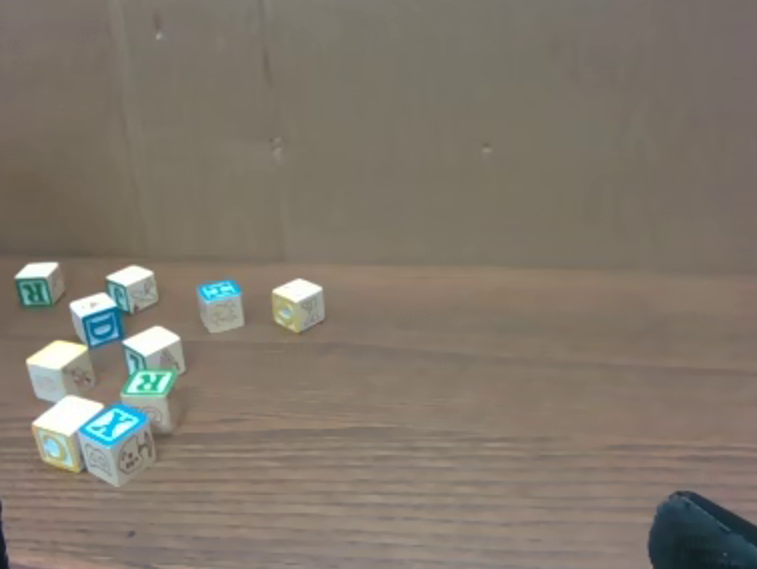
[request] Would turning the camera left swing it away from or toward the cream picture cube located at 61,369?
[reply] toward
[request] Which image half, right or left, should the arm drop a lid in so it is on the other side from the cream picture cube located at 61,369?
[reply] right
